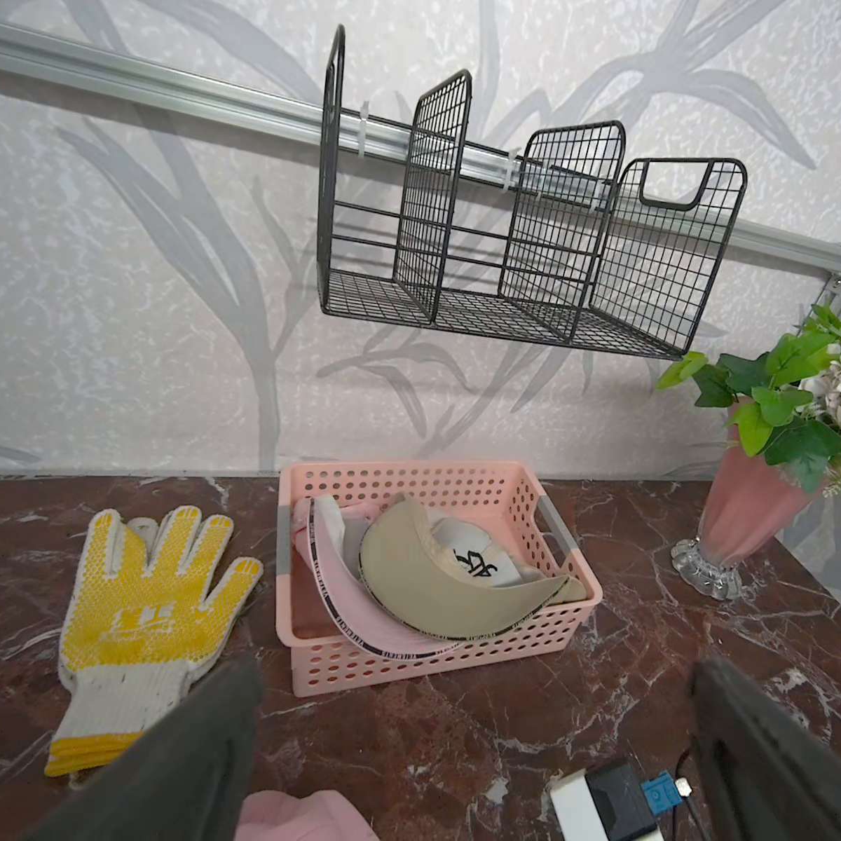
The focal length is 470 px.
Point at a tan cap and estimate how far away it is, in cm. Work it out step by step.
Pixel: (427, 593)
Edges: (363, 540), (525, 618)
Apparent size = √((525 - 363)² + (618 - 540)²) = 180 px
Actual size ≈ 15.0 cm
Depth = focal length · actual size / apparent size = 470 · 15.0 / 180 = 39.2 cm
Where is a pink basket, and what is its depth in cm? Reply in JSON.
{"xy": [492, 495], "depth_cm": 62.0}
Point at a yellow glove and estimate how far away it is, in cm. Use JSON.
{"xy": [146, 628], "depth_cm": 39.9}
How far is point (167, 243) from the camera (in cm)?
47.5
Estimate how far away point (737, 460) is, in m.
0.552
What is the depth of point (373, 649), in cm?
32.6
